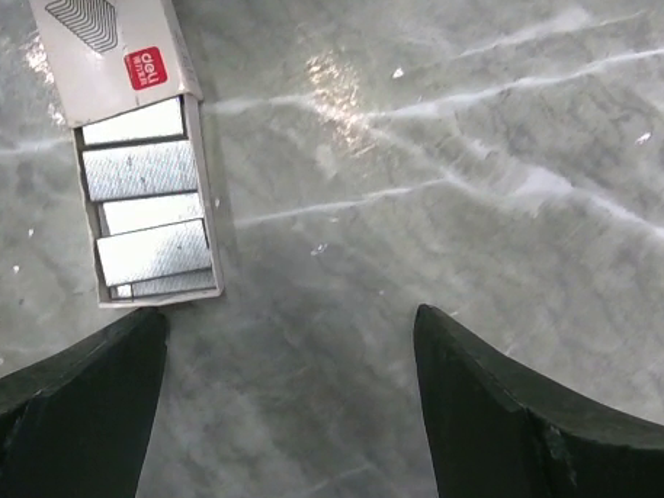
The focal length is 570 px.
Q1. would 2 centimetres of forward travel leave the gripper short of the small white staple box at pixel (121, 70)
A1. Yes

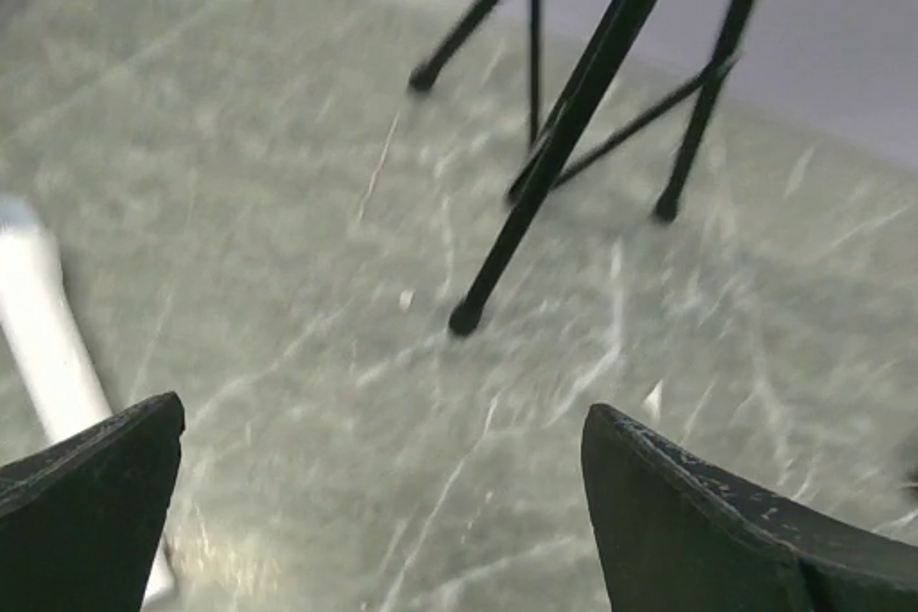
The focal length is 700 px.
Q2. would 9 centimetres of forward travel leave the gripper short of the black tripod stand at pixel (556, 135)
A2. Yes

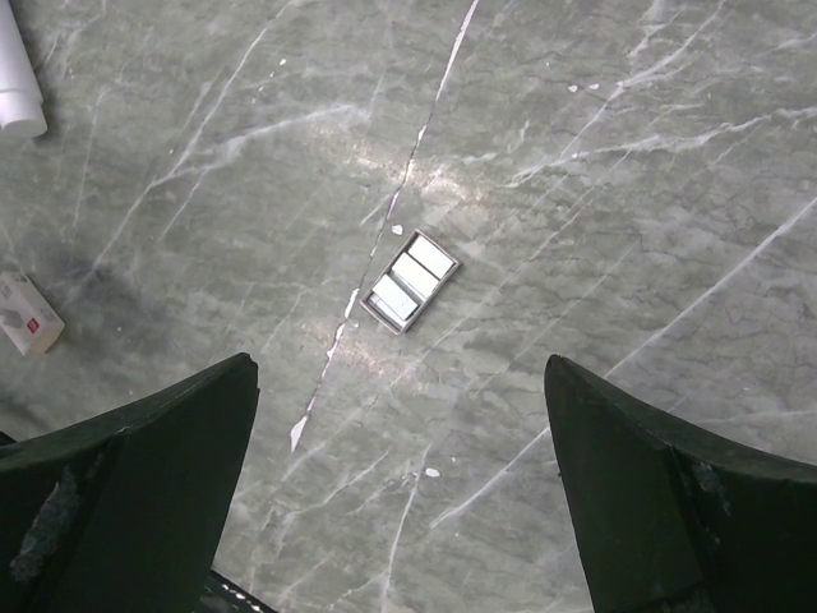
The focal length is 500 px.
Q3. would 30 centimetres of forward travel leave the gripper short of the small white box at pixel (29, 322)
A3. No

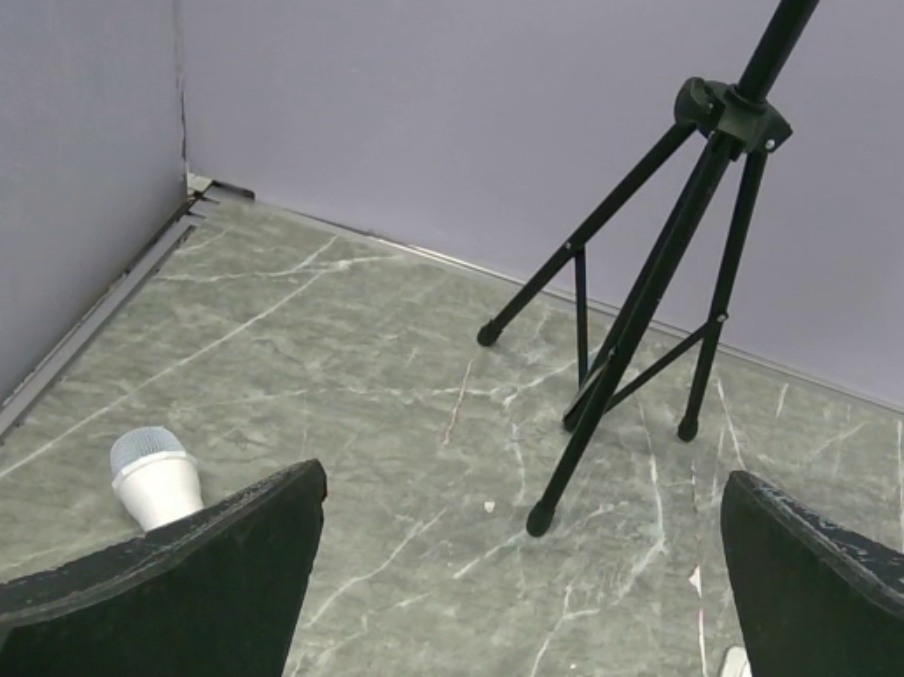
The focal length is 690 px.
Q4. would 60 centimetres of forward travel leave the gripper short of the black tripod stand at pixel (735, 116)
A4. No

